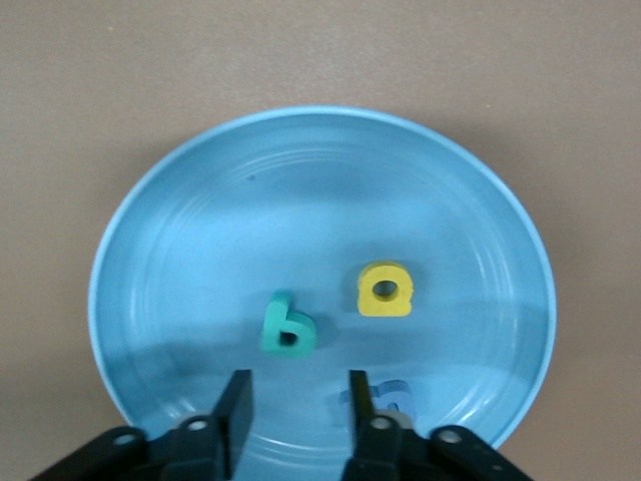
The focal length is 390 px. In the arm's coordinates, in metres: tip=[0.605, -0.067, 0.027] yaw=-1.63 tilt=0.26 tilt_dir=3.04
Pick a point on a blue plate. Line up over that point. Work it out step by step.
Blue plate: pixel (300, 199)
Where the gripper would land: (302, 352)
Error right in the image ≈ 0.002 m
Error up in the image ≈ 0.075 m
Image right, in the arm's axes = (cos(yaw), sin(yaw)) = (cos(-1.63), sin(-1.63)) = (-0.059, -0.998)
Image up, in the arm's axes = (-sin(yaw), cos(yaw)) = (0.998, -0.059)
Move = error right × image right + error up × image up = 0.002 × (-0.059, -0.998) + 0.075 × (0.998, -0.059) = (0.075, -0.006) m
New position = tip + move = (0.605, -0.067) + (0.075, -0.006) = (0.680, -0.073) m
Length of the move = √(0.075² + (-0.006)²) = 0.075 m
Already lined up (within 0.02 m)? 0.075 ≥ 0.02, so no
